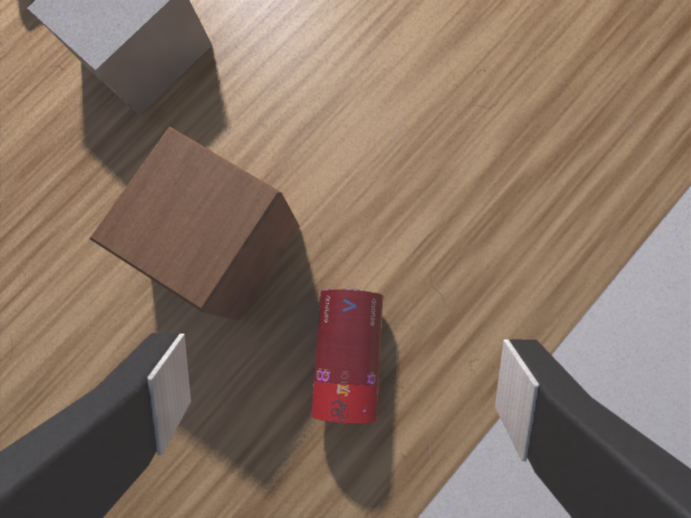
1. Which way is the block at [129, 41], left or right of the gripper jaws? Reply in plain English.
For the block at [129, 41], it's left.
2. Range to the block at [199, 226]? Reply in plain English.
Its depth is about 168 millimeters.
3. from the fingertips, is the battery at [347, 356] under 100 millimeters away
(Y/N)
Y
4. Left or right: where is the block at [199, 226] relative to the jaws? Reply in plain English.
Left, no doubt.
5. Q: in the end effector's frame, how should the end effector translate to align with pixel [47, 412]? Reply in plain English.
Translate 129 millimeters to the left and 54 millimeters down.
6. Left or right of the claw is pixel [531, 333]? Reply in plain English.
Right, I think.
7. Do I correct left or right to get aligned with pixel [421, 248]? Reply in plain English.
The answer is right.
